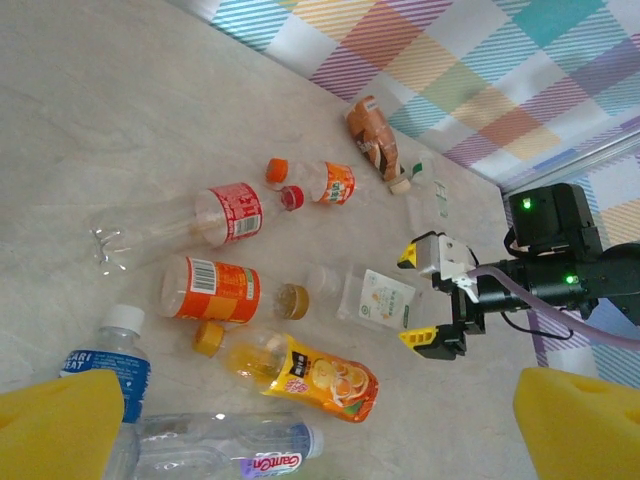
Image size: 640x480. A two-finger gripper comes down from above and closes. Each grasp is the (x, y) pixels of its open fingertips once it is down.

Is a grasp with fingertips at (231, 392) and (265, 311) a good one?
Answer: Yes

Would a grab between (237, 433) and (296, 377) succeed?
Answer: No

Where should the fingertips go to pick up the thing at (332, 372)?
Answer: [[247, 393], [279, 325]]

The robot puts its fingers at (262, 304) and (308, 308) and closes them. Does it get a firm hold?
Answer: Yes

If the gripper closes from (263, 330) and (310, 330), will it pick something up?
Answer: No

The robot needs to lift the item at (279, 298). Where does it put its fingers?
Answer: [[292, 335], [295, 282]]

